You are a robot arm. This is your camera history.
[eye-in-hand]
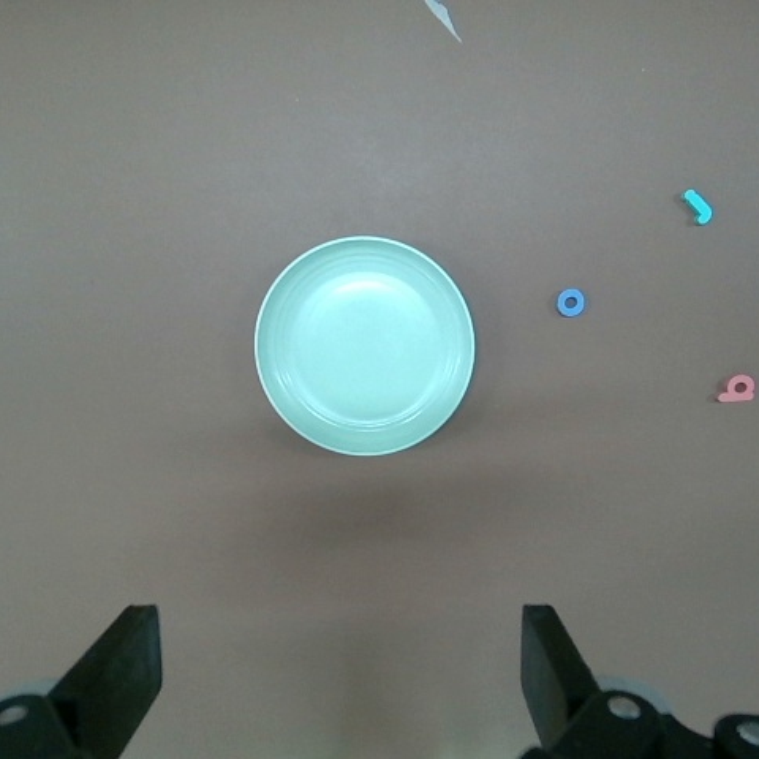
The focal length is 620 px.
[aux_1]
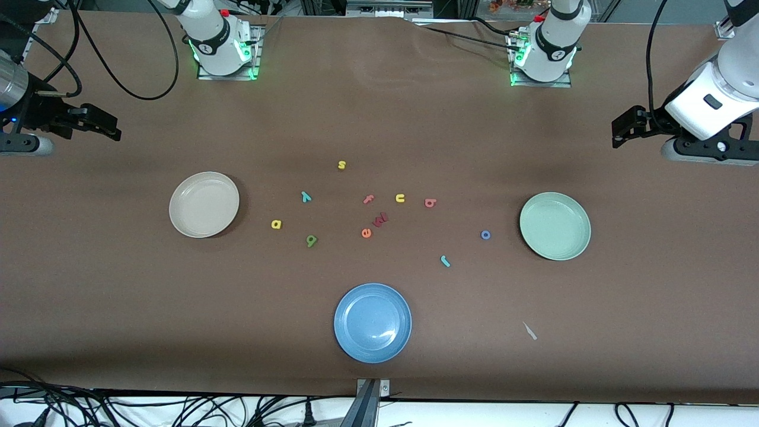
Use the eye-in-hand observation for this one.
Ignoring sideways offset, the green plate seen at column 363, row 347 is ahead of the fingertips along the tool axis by 16.3 inches.
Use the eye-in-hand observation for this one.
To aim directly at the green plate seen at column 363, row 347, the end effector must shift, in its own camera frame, up.
